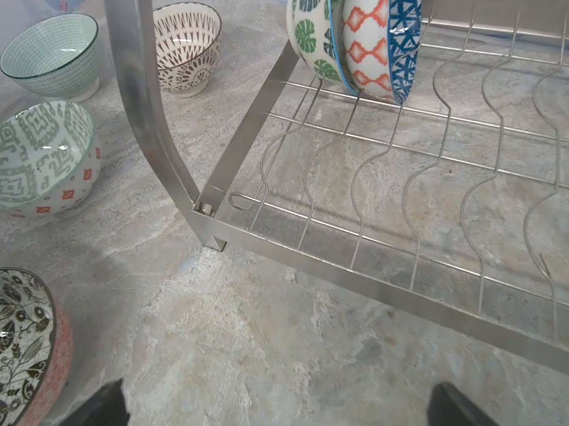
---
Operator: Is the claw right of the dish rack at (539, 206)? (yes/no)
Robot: no
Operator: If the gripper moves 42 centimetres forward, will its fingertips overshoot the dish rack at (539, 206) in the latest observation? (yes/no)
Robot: yes
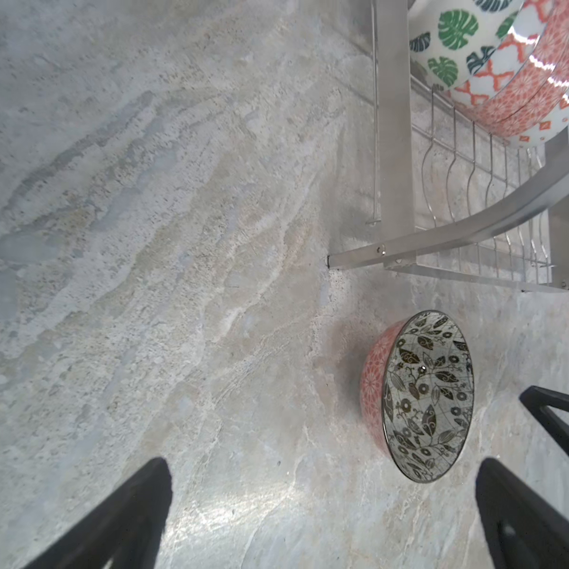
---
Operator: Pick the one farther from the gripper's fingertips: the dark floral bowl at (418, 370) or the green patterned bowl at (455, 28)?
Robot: the green patterned bowl
